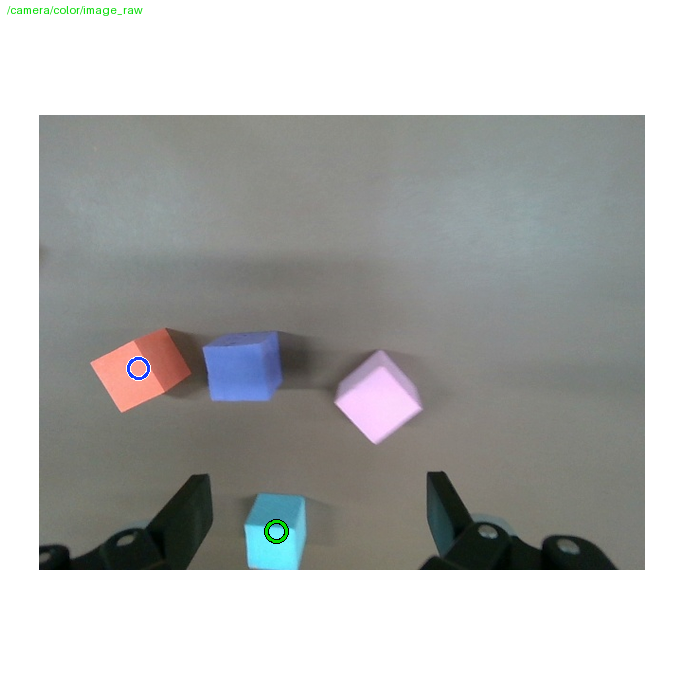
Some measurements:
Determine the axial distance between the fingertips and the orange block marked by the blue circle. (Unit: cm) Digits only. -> 21.6
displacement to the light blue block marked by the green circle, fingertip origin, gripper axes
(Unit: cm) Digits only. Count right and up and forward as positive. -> [-6.4, -17.9, +22.9]
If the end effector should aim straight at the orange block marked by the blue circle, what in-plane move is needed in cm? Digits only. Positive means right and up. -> [-19.9, +1.0]
